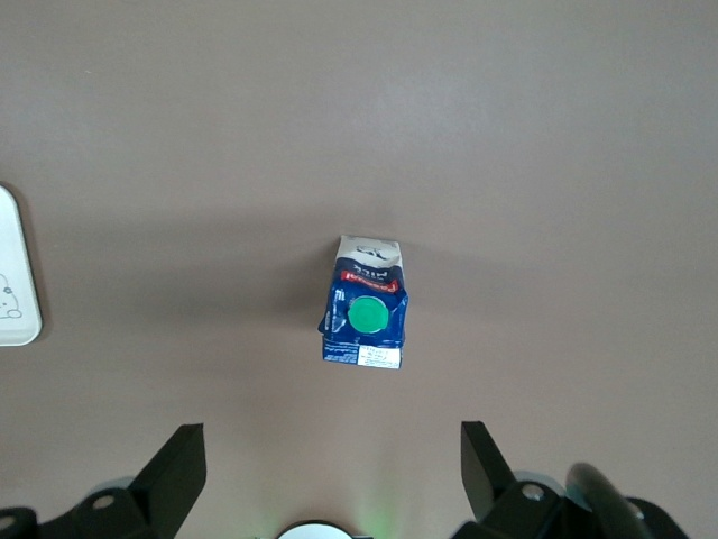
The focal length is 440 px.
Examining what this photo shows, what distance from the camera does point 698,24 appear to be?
0.505 meters

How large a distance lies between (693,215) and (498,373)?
330mm

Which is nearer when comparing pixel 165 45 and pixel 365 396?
pixel 165 45

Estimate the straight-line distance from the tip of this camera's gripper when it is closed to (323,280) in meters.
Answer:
0.421

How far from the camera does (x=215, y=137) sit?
0.531 metres

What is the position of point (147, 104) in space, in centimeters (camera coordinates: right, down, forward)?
(-25.8, -20.1, 52.0)

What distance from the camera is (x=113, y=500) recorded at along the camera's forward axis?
10.4 cm

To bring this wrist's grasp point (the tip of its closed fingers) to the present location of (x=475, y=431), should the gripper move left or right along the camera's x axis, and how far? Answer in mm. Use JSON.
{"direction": "right", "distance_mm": 47}

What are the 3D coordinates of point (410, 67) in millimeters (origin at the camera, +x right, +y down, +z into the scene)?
(57, -241, 513)

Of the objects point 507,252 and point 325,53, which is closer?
point 325,53

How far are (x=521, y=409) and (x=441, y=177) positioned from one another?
358 mm

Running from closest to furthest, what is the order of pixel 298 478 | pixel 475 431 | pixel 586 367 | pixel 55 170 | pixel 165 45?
pixel 475 431, pixel 165 45, pixel 55 170, pixel 586 367, pixel 298 478

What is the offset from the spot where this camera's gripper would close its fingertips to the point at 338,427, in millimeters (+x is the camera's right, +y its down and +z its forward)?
(-24, 170, 474)

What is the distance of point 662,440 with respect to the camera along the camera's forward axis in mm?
653

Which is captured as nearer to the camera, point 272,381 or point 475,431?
point 475,431

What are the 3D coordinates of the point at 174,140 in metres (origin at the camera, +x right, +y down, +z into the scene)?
(-0.230, -0.160, 0.531)

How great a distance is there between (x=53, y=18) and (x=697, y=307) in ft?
2.930

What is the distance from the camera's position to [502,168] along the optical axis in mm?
545

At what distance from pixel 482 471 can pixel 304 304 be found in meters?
0.481

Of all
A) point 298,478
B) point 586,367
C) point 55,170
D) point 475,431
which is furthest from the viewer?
point 298,478

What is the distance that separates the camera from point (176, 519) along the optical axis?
0.408 feet

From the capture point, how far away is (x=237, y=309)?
0.589m

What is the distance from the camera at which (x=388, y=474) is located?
661 mm

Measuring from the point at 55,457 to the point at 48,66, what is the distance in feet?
1.790

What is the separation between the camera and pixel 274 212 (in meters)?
0.556

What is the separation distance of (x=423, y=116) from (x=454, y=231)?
0.150 metres

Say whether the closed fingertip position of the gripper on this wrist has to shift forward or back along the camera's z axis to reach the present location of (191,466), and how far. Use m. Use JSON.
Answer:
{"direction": "back", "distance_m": 0.026}
